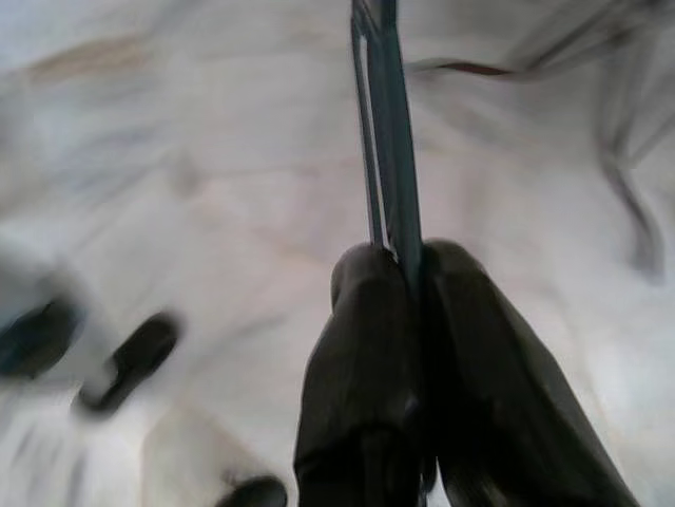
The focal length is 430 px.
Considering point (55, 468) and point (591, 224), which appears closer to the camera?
point (55, 468)

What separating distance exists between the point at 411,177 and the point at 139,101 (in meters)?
0.957

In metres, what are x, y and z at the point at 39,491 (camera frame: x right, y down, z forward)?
(-0.439, 0.358, 0.627)

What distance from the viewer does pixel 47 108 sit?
0.870 m

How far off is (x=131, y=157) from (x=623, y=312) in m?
1.009

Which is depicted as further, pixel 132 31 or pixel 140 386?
pixel 132 31

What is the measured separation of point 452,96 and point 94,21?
0.820 m

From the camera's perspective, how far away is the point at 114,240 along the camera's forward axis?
80.3cm

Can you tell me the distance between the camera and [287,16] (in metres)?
0.996

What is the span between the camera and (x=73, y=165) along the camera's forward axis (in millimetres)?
839

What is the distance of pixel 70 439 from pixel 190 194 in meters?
0.454

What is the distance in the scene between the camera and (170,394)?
68.0cm

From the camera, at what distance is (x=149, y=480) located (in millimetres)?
638

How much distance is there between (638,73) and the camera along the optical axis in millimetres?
1012

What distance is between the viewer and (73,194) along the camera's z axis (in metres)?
0.825

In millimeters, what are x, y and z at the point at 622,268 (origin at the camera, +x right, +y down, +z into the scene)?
(565, 41, 841)

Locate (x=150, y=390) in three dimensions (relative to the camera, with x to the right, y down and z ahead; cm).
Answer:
(-30.1, 22.7, 68.0)

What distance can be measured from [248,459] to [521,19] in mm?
1142

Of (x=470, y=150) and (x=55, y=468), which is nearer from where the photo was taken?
(x=55, y=468)

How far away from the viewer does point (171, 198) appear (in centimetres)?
82.9

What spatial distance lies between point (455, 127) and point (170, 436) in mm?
795
